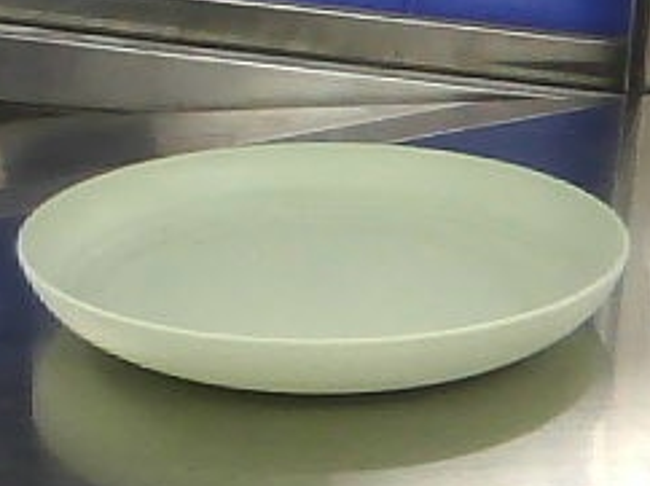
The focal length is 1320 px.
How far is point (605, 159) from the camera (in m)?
0.877
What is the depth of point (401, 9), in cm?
85.3
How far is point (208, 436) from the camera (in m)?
0.424
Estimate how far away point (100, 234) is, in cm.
54.0
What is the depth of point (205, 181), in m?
0.585
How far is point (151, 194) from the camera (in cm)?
57.0
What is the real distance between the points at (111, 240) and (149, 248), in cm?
1.6
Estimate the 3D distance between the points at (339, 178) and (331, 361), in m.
0.215
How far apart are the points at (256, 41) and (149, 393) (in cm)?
44.2
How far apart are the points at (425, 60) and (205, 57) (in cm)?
14.2
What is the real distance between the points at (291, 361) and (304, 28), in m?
0.484
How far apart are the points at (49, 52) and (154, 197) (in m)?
0.249
